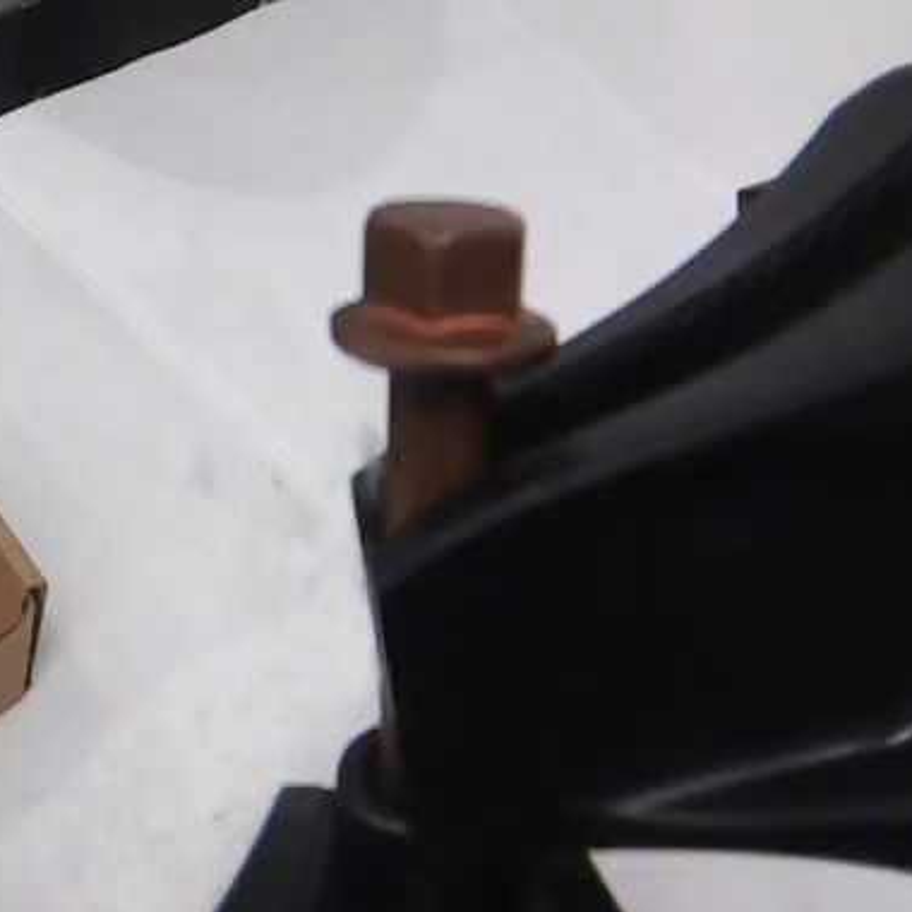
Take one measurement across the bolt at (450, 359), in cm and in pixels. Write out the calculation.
True span ≈ 2.1 cm
Endpoints: (406, 202), (482, 470)
Span in the image = √((482 - 406)² + (470 - 202)²) = 279 px
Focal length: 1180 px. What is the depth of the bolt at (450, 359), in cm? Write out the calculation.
Distance = focal length · true span / span in the image = 1180 · 2.1 / 279 = 8.9 cm
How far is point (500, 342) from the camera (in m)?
0.087
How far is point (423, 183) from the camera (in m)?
0.521
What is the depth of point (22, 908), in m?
0.287
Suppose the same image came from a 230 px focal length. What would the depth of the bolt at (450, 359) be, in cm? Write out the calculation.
Distance = focal length · true span / span in the image = 230 · 2.1 / 279 = 1.7 cm
